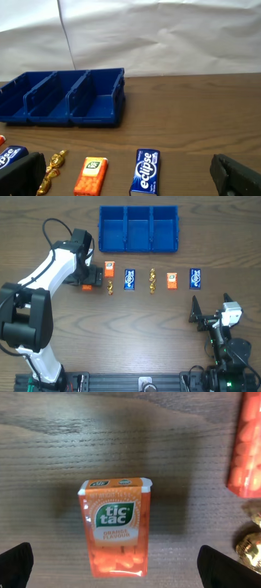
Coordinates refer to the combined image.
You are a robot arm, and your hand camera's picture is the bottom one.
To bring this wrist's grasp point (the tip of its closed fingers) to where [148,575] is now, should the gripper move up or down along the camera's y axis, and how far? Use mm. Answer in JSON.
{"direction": "down", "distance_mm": 28}

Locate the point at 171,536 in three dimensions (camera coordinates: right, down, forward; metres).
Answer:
(0.027, 0.031, 0.121)

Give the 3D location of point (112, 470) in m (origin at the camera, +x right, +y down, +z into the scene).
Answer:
(-0.010, -0.011, 0.102)

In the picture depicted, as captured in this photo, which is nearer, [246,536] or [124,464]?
[124,464]

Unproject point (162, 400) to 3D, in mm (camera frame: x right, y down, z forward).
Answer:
(16, -45, 90)

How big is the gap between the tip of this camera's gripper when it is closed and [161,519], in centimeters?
4.0

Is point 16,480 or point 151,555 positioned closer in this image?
point 16,480

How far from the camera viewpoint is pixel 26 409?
0.09 m

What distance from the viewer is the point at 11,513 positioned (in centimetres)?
10.8

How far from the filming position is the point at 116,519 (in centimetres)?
9.6

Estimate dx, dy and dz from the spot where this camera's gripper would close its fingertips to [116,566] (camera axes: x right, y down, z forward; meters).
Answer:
(0.001, 0.011, 0.014)

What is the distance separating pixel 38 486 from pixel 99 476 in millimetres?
39

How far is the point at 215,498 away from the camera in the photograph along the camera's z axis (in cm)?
11.2

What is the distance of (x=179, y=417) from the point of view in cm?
9.4

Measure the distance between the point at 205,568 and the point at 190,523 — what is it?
3.5cm

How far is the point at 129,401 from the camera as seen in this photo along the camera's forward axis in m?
0.09

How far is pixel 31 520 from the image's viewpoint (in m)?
0.11

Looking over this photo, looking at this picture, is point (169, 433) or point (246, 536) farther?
point (246, 536)

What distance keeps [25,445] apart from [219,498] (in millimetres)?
118

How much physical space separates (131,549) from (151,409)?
7.8cm

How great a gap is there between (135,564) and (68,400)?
0.10 meters

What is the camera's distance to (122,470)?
4.04 inches

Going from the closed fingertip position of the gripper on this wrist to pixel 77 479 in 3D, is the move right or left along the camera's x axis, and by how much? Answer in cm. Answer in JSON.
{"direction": "left", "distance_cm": 2.1}

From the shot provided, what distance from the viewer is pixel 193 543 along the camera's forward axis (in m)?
0.12
